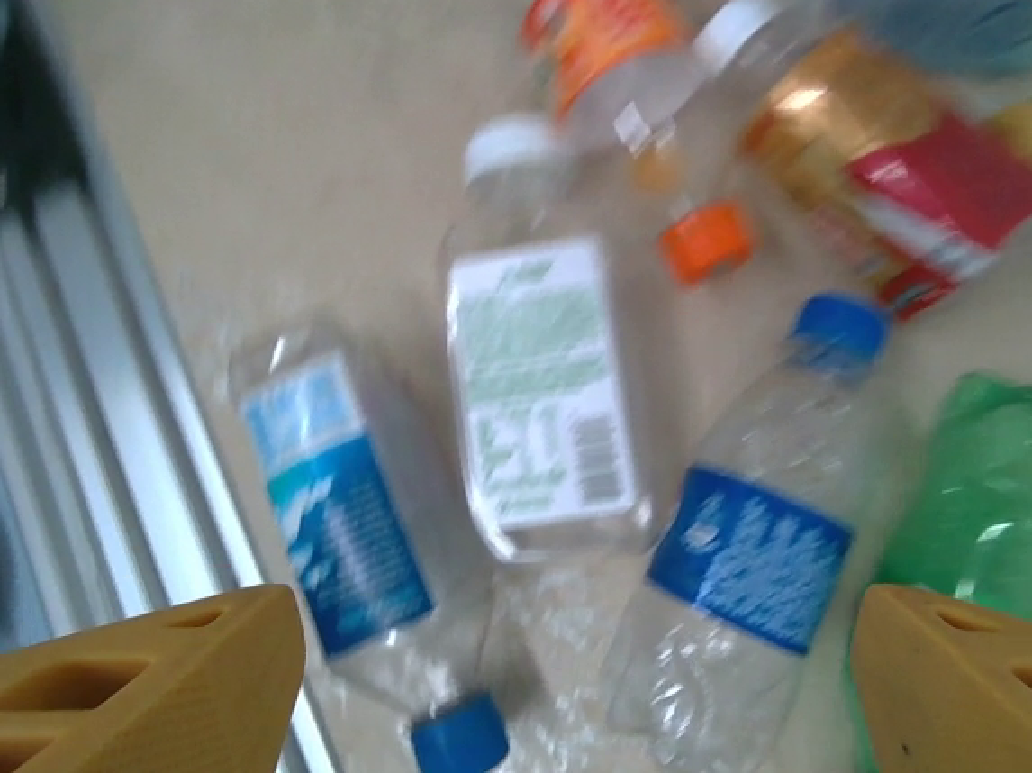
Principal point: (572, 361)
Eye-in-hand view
**I need the 3D location of the blue label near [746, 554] in the camera's coordinate frame (x right, y down, z forward). What is it in centimetres?**
(5.1, 5.7, 20.9)

